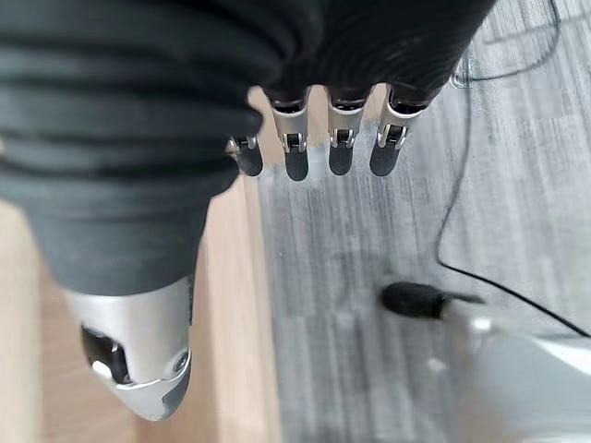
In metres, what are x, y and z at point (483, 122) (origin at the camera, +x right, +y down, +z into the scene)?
(0.394, -0.224, 0.572)

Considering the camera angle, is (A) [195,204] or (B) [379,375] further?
(B) [379,375]

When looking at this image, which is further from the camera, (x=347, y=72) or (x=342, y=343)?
(x=342, y=343)

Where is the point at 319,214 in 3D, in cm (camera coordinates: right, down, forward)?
(8.7, -5.0, 66.5)

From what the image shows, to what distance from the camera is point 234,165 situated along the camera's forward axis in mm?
72

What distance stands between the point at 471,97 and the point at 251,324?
0.646 m

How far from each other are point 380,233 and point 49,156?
62.1cm

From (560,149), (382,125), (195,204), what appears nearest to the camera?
(195,204)

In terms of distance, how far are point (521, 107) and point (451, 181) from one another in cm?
18.2

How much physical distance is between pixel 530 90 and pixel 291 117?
663 mm

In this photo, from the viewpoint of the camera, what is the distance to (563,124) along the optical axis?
1.736 feet

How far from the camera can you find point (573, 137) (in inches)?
20.61

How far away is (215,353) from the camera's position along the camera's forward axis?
63.5cm

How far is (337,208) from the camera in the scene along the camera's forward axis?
2.145 feet

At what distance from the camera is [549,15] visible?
0.540 metres

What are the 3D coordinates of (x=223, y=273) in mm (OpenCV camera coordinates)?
(-131, 84, 652)

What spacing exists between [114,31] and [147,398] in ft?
0.293

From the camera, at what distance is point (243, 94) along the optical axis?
0.202ft

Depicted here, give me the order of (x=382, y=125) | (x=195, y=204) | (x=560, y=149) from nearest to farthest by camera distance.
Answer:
(x=195, y=204), (x=382, y=125), (x=560, y=149)

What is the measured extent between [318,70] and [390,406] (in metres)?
0.666

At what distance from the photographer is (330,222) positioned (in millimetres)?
656

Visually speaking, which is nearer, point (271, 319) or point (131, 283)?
point (131, 283)

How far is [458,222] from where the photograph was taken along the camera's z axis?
574 millimetres
